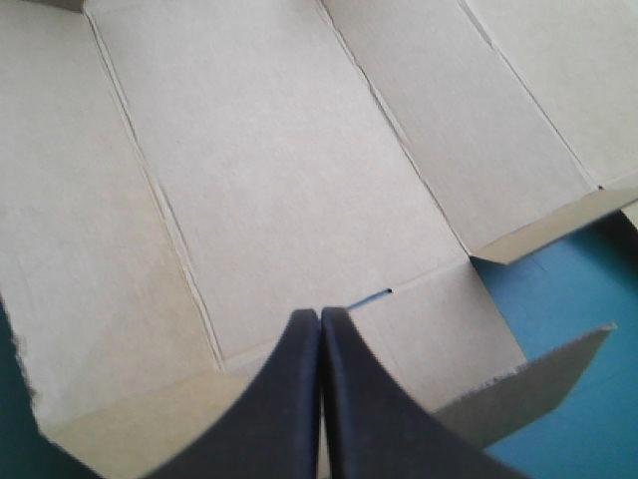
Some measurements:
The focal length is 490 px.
sensor-to-box located at (279,150) distance: 35.7 centimetres
